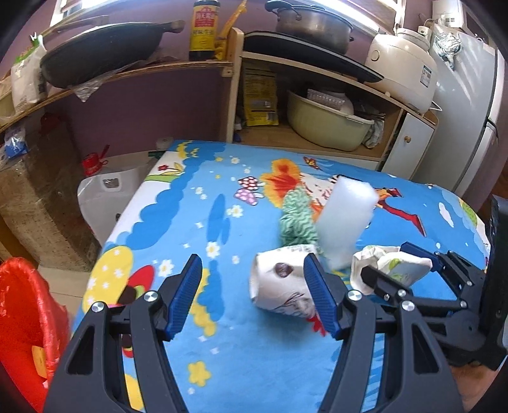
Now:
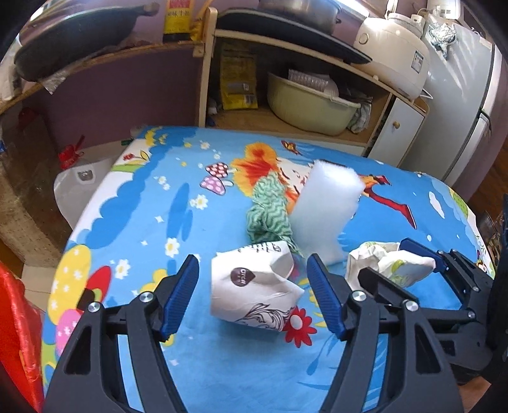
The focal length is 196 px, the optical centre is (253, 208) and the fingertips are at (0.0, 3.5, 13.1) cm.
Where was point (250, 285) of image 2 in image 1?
[289, 277]
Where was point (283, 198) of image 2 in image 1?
[309, 209]
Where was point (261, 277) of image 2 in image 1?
[297, 270]
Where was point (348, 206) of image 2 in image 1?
[365, 217]
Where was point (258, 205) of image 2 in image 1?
[289, 214]
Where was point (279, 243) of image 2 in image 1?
[308, 245]
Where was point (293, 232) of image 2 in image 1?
[319, 237]
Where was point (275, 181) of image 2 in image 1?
[302, 194]
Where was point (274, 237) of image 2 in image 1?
[303, 242]
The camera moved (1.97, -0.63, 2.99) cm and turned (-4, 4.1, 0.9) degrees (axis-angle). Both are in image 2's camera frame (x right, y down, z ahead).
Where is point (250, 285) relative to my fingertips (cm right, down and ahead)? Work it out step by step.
Match in image 1: (289, 277)
Lens distortion: too large to triangulate
Estimated depth ≈ 11.5 cm
Right of the camera ≈ -0.1 cm
Down from the camera ≈ 4.8 cm
Offset = (right, down, depth) - fingertips = (-0.1, 4.8, 11.5) - (0.0, 3.5, 13.1) = (-0.1, 1.3, -1.6) cm
Between the fingers? yes
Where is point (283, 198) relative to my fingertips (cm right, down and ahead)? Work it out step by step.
Match in image 1: (309, 209)
Lens distortion: too large to triangulate
Estimated depth ≈ 19.7 cm
Right of the camera = (x - centre x) * depth / focal length = (283 - 253) * 19.7 / 196 = 3.0 cm
Down from the camera = (y - centre y) * depth / focal length = (198 - 208) * 19.7 / 196 = -1.0 cm
Offset = (right, down, depth) - fingertips = (3.0, -1.0, 19.7) - (0.0, 3.5, 13.1) = (3.0, -4.5, 6.6) cm
Between the fingers? no
